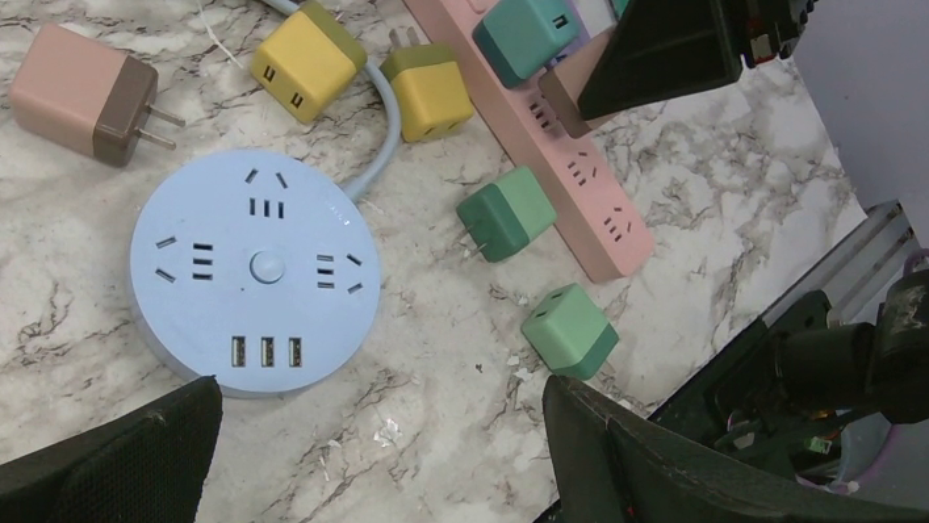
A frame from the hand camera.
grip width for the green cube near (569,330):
5.1 centimetres
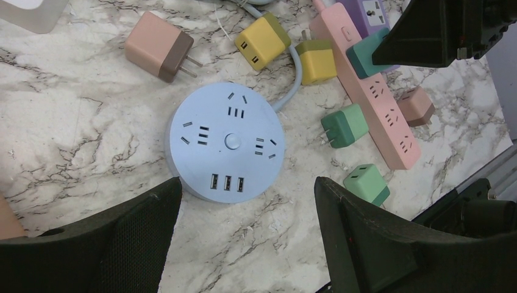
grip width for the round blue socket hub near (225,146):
10.8 centimetres
